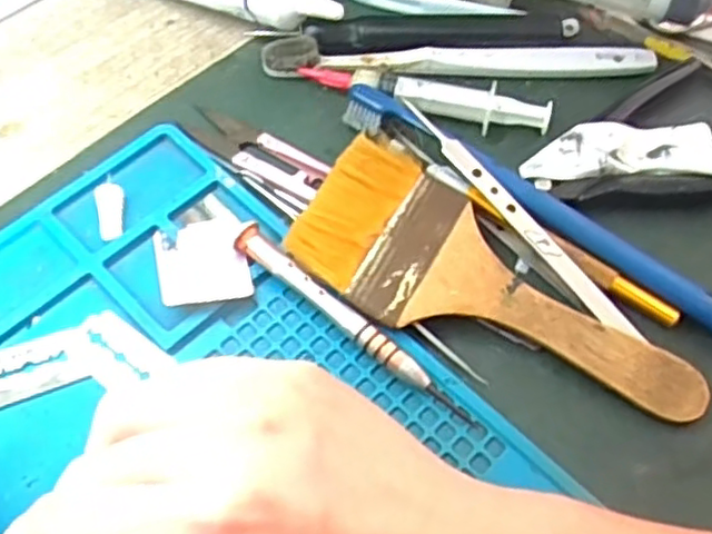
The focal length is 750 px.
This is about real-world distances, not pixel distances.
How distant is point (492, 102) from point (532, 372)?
126 millimetres

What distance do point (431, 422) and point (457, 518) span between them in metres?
0.07

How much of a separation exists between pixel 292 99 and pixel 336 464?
8.29 inches

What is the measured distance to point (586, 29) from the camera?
0.38 meters

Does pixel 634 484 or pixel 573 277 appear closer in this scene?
pixel 634 484

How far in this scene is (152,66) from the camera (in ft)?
1.19

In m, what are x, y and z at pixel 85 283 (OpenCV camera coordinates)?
(-0.106, 0.006, 0.294)

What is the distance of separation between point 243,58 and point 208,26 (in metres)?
0.03

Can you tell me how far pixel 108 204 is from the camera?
30.8 centimetres

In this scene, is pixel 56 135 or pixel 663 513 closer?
pixel 663 513

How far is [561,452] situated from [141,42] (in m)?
0.27

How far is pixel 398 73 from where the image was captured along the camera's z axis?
13.94 inches

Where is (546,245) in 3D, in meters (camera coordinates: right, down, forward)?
(0.076, -0.009, 0.299)

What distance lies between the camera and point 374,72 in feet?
1.13

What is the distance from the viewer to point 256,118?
1.135 ft

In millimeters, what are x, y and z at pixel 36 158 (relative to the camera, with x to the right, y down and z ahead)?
(-141, -48, 331)

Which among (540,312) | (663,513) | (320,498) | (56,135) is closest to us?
(320,498)

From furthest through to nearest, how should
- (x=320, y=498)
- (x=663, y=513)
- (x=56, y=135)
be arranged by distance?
(x=56, y=135) > (x=663, y=513) > (x=320, y=498)

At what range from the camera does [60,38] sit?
0.37 metres

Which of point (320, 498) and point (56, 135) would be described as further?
point (56, 135)

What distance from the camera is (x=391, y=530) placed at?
0.18m

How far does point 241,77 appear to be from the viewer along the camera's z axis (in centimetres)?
35.6

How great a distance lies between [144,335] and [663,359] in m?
0.19
